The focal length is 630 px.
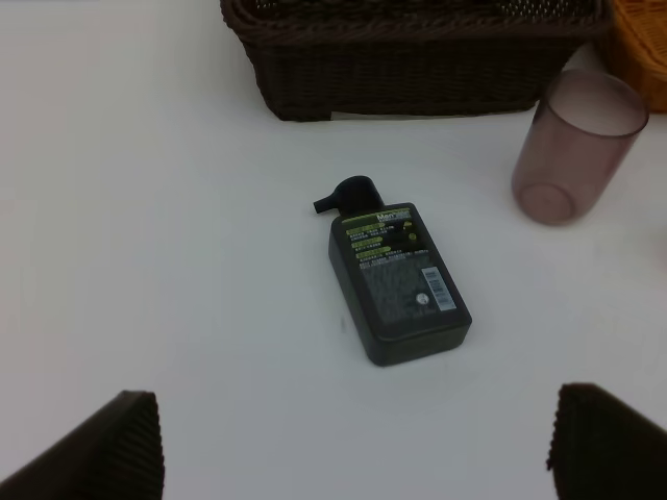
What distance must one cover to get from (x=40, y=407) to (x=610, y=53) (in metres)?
0.535

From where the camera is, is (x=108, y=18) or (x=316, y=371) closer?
(x=316, y=371)

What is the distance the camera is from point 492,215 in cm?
48.6

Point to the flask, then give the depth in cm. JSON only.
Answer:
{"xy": [396, 280], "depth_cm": 39.6}

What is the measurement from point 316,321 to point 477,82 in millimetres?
241

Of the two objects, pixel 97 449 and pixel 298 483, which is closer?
pixel 97 449

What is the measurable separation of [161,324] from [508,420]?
0.737 ft

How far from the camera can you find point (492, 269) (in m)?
0.454

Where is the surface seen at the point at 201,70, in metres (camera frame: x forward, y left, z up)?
(0.572, 0.123, 0.164)

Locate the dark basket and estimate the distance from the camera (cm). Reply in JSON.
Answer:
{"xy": [417, 74], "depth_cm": 49.6}

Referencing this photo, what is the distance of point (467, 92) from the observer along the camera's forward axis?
51.9 centimetres

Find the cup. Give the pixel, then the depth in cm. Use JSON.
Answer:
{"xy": [576, 145], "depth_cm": 41.0}

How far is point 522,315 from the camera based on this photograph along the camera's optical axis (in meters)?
0.431

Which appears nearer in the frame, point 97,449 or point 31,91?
point 97,449

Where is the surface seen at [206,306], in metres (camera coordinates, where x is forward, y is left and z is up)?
(0.419, 0.087, -0.036)

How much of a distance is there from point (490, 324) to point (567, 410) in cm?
31.7

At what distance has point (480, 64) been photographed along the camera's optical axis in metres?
0.491

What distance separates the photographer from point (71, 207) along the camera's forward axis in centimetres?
46.4

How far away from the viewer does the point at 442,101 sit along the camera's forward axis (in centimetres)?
52.8

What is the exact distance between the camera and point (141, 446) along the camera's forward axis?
0.363 ft
